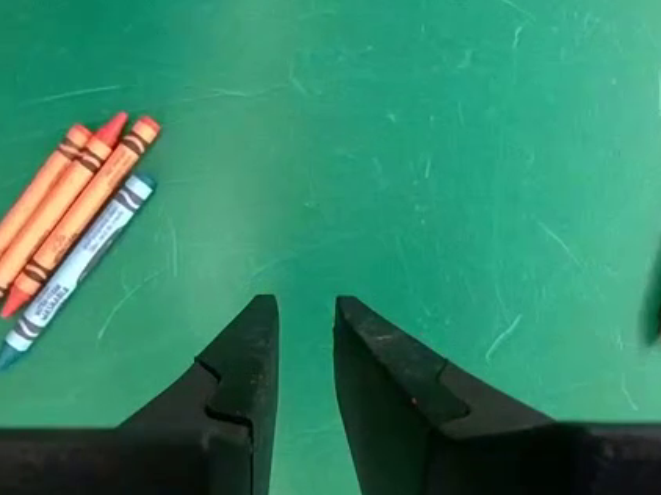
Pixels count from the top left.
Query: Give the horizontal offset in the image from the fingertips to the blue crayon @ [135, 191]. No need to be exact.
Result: 6cm to the left, more or less.
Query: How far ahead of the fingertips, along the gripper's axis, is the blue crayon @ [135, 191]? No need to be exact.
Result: About 9cm along the axis.
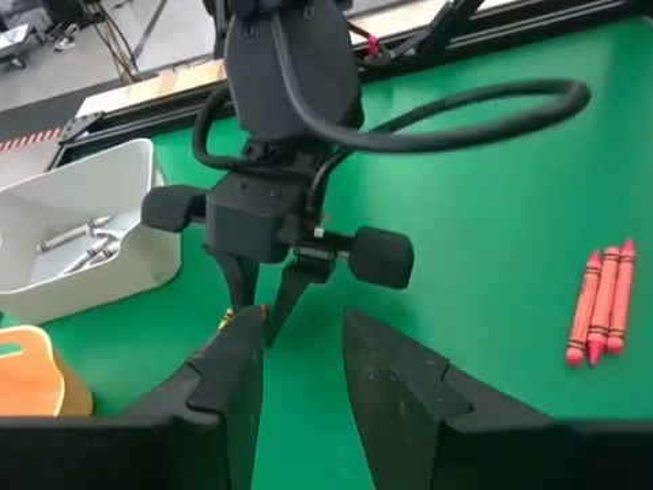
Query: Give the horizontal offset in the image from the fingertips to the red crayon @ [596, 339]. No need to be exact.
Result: 19cm to the right, more or less.
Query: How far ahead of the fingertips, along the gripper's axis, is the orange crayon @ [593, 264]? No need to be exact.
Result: About 18cm along the axis.
